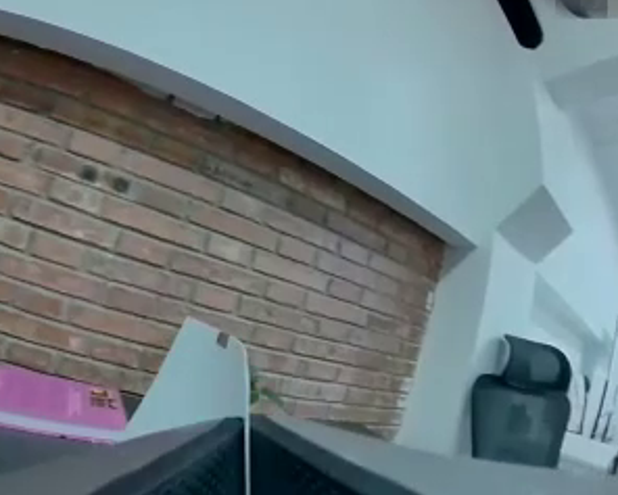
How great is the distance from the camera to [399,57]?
86.7 cm

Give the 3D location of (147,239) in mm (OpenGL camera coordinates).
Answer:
(-341, 19, -607)

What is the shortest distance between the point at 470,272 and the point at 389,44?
75.1cm

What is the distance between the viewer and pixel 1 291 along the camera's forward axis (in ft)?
1.411

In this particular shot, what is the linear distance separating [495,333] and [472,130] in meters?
0.682

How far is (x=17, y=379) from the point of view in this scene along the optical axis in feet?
1.188

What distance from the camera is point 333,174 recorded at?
2.911 ft

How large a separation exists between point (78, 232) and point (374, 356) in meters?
0.880

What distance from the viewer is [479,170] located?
1062mm

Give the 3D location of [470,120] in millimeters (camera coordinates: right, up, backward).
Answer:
(580, 441, -1057)

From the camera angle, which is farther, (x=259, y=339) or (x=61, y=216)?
(x=259, y=339)

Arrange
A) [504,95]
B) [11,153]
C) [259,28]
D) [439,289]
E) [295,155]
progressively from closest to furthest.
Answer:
[11,153] < [259,28] < [295,155] < [439,289] < [504,95]

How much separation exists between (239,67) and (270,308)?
55.6 centimetres

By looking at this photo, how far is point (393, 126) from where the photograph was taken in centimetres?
83.1

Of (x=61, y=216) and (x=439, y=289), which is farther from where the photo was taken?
(x=439, y=289)

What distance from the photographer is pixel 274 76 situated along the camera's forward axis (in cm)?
63.8

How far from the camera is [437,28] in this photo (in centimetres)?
100.6

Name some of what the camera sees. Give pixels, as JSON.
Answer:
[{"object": "cover", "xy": [197, 385]}]
